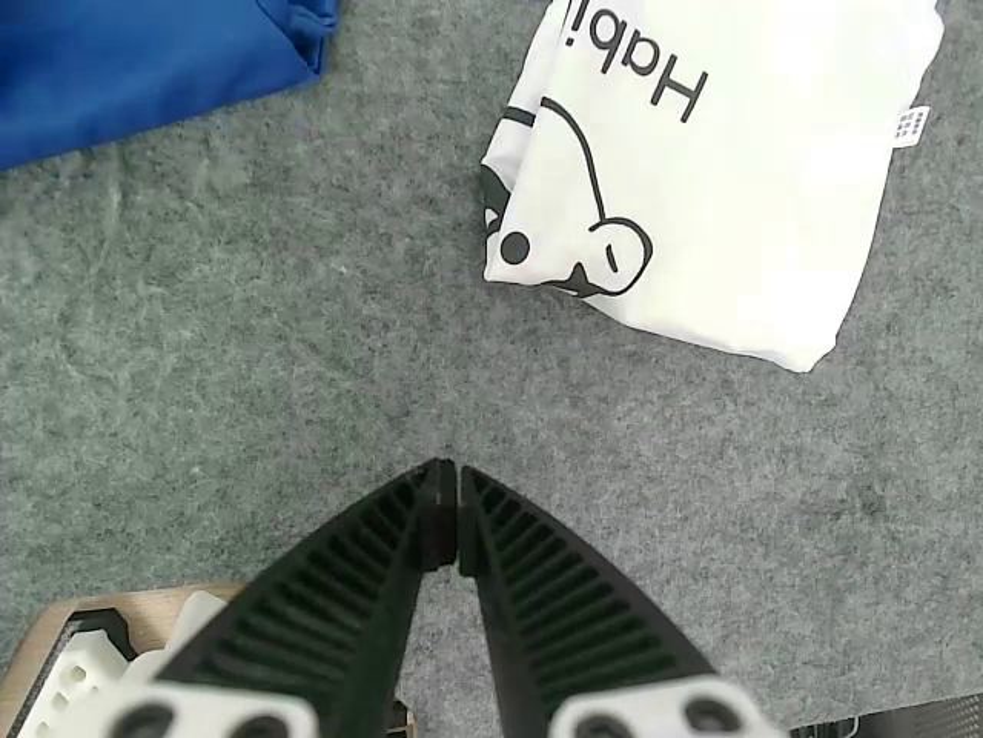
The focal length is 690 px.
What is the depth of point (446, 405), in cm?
26.1
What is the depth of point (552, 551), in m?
0.111
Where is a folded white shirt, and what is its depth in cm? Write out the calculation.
Pixel: (722, 169)
Edges: (513, 90), (883, 191)
Size in the image = √((883 − 513)² + (191 − 90)²) = 384 px
Real size ≈ 14.1 cm
Depth = focal length × real size / size in the image = 690 × 14.1 / 384 = 25.3 cm
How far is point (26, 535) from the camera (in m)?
0.232
